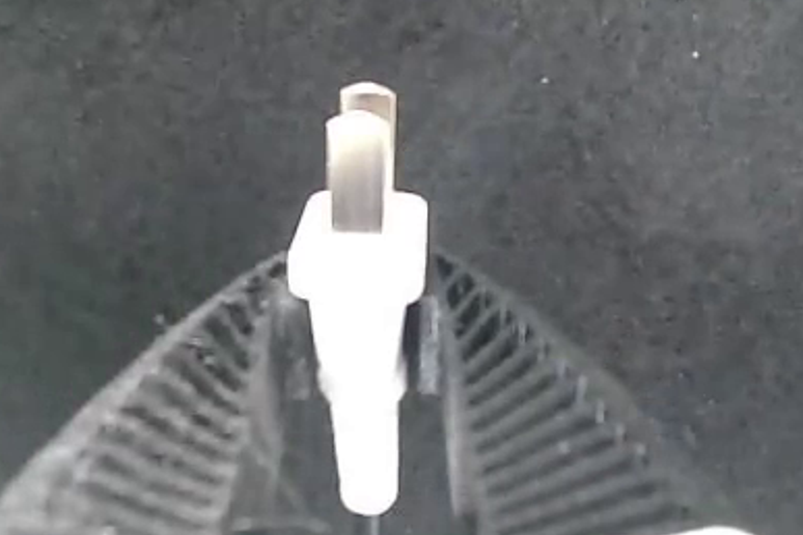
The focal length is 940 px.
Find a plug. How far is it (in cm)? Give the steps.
Pixel: (364, 365)
Opposite edges: (301, 299), (418, 299)
Size in pixels = 418 − 301 = 117 px
Physical size ≈ 1.4 cm
Distance from the camera = focal length × physical size / size in pixels = 940 × 1.4 / 117 = 11.2 cm
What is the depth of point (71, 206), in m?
0.155
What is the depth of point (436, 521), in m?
0.158
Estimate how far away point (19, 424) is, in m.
0.156
